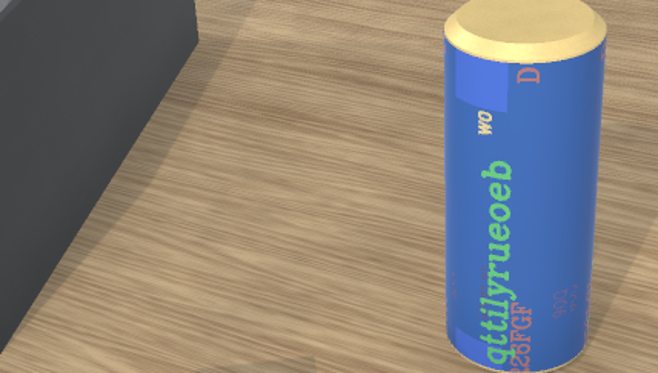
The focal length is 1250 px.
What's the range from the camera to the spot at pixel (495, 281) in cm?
The distance from the camera to the spot at pixel (495, 281) is 44.3 cm.
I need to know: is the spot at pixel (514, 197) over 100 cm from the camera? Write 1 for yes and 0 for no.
0
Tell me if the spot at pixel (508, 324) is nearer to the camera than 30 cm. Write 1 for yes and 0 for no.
0
